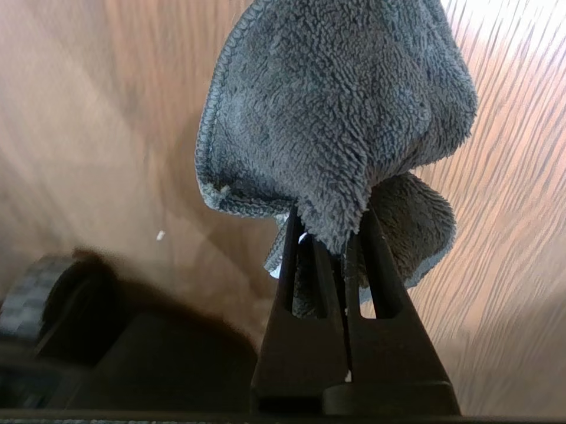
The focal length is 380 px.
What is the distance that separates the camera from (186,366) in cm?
47.4

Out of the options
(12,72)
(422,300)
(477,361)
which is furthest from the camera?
(477,361)

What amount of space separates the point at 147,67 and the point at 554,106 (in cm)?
35.4

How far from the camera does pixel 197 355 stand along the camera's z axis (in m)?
0.496

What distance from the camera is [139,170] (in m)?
0.415

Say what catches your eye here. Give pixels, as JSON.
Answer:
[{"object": "cloth", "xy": [332, 117]}]

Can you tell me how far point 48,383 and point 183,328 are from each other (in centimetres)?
17.9

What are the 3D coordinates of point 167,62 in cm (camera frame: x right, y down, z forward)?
(-10.3, -13.3, 33.8)

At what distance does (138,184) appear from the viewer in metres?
0.428

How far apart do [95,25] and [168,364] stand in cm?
36.9

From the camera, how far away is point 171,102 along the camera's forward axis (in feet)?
1.180

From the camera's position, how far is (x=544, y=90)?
0.299m

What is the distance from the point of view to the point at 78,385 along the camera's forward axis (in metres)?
0.351

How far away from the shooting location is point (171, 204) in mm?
437

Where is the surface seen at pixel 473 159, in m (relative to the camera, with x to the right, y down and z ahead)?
(0.177, -0.049, 0.344)

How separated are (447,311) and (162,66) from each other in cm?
42.9

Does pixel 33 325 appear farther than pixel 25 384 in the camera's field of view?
Yes

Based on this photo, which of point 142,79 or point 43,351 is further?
point 43,351
